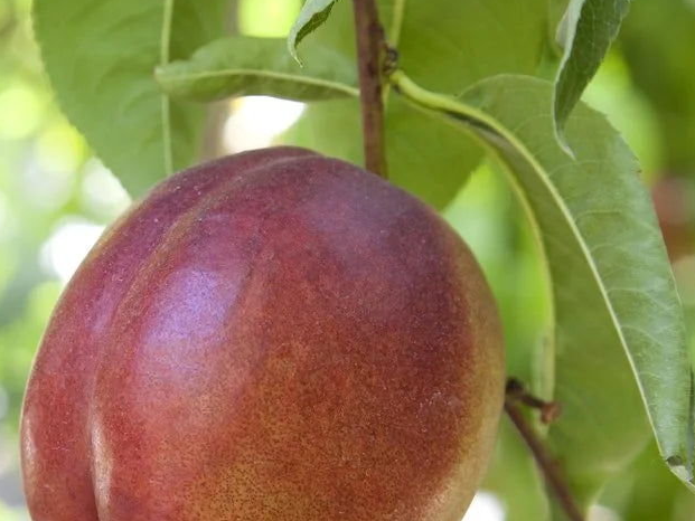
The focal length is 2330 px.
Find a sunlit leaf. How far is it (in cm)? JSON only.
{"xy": [260, 72], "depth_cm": 33.9}
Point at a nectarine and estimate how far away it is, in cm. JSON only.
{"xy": [263, 404], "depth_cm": 30.4}
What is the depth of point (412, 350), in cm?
31.3
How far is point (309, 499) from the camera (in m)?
0.31
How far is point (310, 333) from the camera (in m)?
0.31
